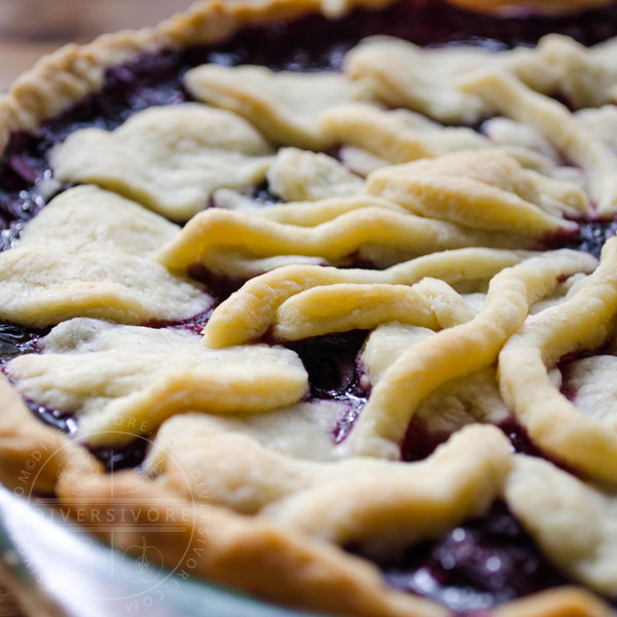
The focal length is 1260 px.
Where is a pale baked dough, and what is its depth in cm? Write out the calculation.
Pixel: (327, 239)
Opposite edges: (157, 254), (531, 239)
Span in the image = √((531 - 157)² + (254 - 239)²) = 374 px
Actual span ≈ 8.2 cm
Depth = focal length × actual span / span in the image = 1260 × 8.2 / 374 = 27.6 cm
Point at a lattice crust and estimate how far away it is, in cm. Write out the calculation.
Pixel: (299, 280)
Opposite edges: (210, 320), (524, 252)
Span in the image = √((524 - 210)² + (320 - 252)²) = 321 px
Actual span ≈ 6.6 cm
Depth = focal length × actual span / span in the image = 1260 × 6.6 / 321 = 25.9 cm
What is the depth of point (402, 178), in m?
0.29
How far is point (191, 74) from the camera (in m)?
0.35
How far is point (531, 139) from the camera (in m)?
0.33
